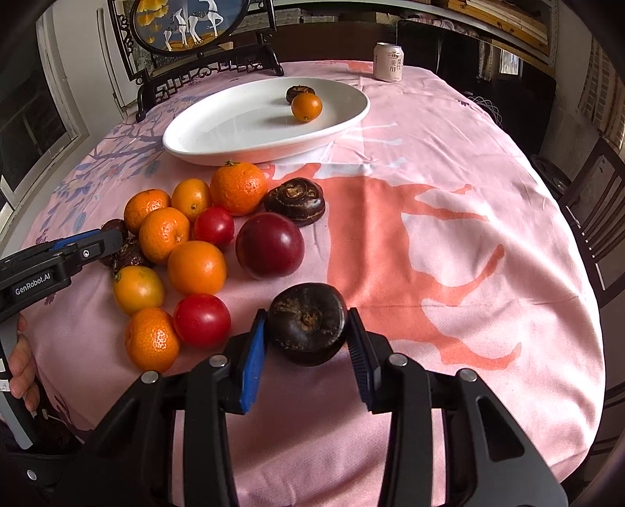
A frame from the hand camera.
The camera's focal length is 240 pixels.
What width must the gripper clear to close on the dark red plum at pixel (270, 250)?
1.6 inches
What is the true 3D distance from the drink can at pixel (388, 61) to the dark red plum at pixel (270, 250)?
19.3 inches
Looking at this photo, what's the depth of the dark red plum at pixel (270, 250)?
5.0 inches
